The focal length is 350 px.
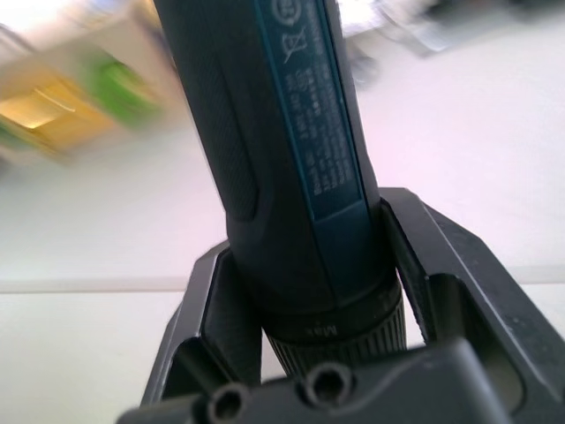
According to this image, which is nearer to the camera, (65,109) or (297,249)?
(297,249)

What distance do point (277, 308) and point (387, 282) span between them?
0.080 ft

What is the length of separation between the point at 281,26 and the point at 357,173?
1.13 inches

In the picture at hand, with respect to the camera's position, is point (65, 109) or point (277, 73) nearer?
point (277, 73)

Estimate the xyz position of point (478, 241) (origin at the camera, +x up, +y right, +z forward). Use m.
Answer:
(-0.006, 0.036, 0.063)

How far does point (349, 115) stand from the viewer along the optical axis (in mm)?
63

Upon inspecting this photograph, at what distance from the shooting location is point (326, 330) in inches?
2.86

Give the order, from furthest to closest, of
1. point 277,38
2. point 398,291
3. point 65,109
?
point 65,109, point 398,291, point 277,38

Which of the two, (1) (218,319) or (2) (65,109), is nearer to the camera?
(1) (218,319)

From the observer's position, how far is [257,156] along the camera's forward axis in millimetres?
61

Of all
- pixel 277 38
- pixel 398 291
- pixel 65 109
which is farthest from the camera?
pixel 65 109

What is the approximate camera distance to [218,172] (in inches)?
2.59

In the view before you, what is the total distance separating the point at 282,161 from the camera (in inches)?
2.36

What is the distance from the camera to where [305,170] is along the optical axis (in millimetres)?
61

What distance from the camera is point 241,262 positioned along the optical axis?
0.073 meters

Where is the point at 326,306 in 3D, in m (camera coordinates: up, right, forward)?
(-0.020, 0.009, 0.071)

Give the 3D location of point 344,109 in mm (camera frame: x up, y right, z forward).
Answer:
(18, 11, 62)

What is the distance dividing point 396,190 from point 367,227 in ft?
0.046

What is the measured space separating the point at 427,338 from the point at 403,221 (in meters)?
0.022

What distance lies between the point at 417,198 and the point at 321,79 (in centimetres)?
3.2

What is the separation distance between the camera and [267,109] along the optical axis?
0.058 m

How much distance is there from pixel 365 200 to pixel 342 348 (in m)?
0.032

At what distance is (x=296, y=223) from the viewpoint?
6.4cm
